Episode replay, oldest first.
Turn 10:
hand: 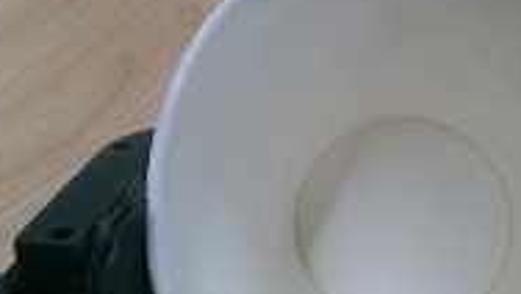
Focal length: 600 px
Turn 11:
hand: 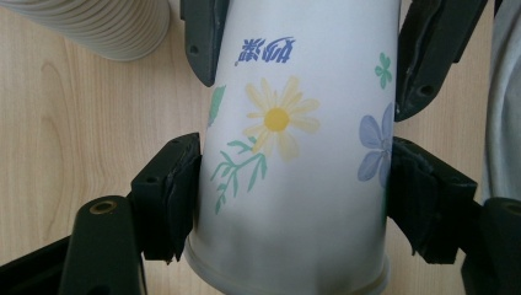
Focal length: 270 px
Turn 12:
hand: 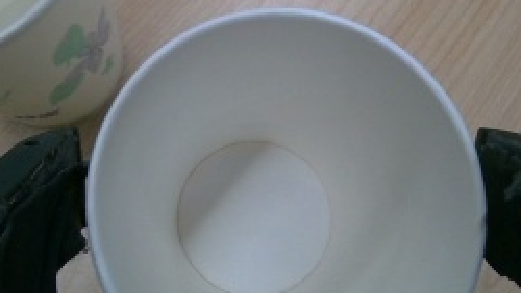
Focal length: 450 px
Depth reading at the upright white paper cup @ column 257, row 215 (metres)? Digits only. 0.159
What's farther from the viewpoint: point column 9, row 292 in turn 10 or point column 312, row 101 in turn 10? point column 312, row 101 in turn 10
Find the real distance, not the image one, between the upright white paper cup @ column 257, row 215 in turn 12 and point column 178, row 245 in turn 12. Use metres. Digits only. 0.030
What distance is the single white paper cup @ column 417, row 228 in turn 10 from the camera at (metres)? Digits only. 0.125
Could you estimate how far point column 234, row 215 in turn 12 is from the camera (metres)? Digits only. 0.158
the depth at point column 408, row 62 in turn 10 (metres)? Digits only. 0.111
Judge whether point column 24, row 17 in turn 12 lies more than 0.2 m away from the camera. Nope
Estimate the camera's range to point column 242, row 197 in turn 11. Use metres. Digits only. 0.062
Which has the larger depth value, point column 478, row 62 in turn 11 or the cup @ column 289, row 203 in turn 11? point column 478, row 62 in turn 11
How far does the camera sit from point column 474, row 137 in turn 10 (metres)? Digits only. 0.120
